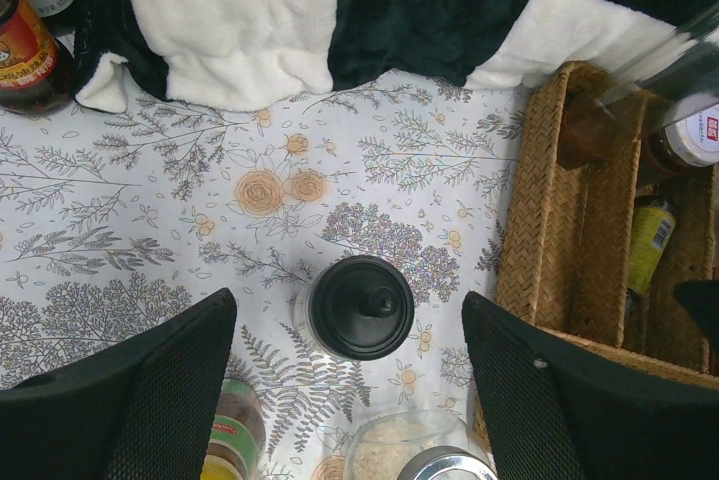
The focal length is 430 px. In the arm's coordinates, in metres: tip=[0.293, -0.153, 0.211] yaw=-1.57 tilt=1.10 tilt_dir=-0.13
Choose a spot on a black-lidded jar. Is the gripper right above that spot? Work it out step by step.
Black-lidded jar: pixel (353, 309)
Spot straight below the gripper: (307, 314)
Error right in the picture ≈ 0.024 m
Error up in the picture ≈ 0.003 m
Picture right, in the arm's axes = (cos(yaw), sin(yaw)) = (cos(-1.57), sin(-1.57)) = (0.001, -1.000)
Picture up, in the arm's axes = (-sin(yaw), cos(yaw)) = (1.000, 0.001)
Move = error right × picture right + error up × picture up = 0.024 × (0.001, -1.000) + 0.003 × (1.000, 0.001) = (0.003, -0.024) m
Goal = tip + move = (0.293, -0.153) + (0.003, -0.024) = (0.296, -0.177) m
Length of the move = √(0.003² + (-0.024)²) = 0.024 m
Lined up (within 0.02 m)? 0.024 ≥ 0.02, so no
